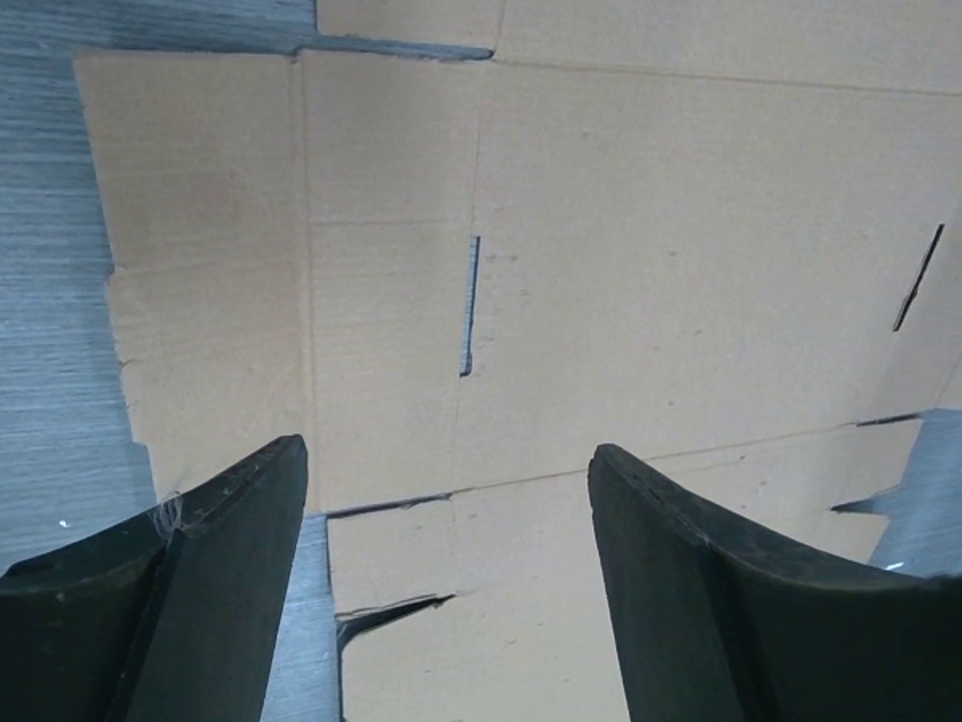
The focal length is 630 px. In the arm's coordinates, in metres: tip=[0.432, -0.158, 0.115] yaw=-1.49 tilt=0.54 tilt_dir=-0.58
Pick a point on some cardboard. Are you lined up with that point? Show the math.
Cardboard: pixel (578, 226)
Spot straight below the gripper: (352, 303)
Error right in the image ≈ 0.092 m
Error up in the image ≈ 0.023 m
Image right, in the arm's axes = (cos(yaw), sin(yaw)) = (cos(-1.49), sin(-1.49)) = (0.081, -0.997)
Image up, in the arm's axes = (-sin(yaw), cos(yaw)) = (0.997, 0.081)
Move = error right × image right + error up × image up = 0.092 × (0.081, -0.997) + 0.023 × (0.997, 0.081) = (0.030, -0.090) m
New position = tip + move = (0.432, -0.158) + (0.030, -0.090) = (0.462, -0.248) m
Distance to move = √(0.030² + (-0.090)²) = 0.095 m
Lined up (within 0.02 m)? 0.095 ≥ 0.02, so no
